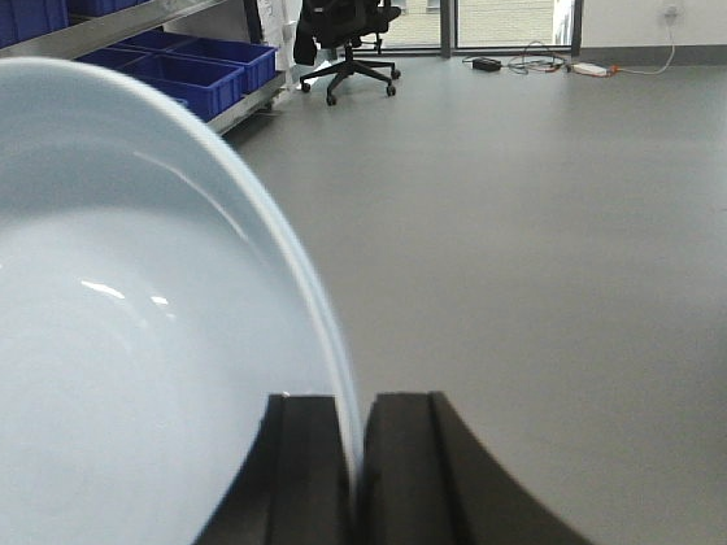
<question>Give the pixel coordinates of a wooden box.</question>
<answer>I don't see a wooden box.</answer>
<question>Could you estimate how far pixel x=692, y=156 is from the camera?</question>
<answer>Around 8.3 ft.</answer>
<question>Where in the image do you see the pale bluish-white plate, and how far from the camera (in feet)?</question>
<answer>x=107, y=365, 0.5 ft</answer>
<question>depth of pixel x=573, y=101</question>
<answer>Roughly 10.6 ft.</answer>
